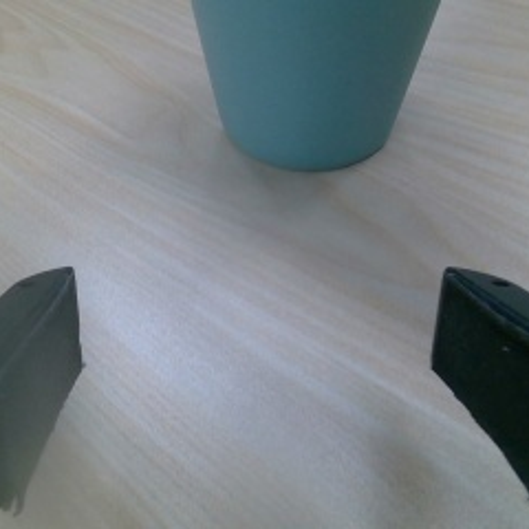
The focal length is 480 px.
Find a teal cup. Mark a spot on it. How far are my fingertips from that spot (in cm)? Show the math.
Where the fingertips would meet: pixel (253, 292), depth ≈ 11.2 cm
Teal cup: pixel (311, 60), depth ≈ 13.8 cm
Forward = object depth - fingertip depth = 13.8 - 11.2 = 2.6 cm
Right of the fingertips ≈ 1.9 cm
Down from the fingertips ≈ -6.5 cm
Distance = sqrt(forward^2 + right^2 + down^2) = sqrt(2.6^2 + 1.9^2 + (-6.5)^2) = 7.3 cm
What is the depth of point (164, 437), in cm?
13.1
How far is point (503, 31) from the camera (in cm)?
21.7
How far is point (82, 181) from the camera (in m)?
0.191
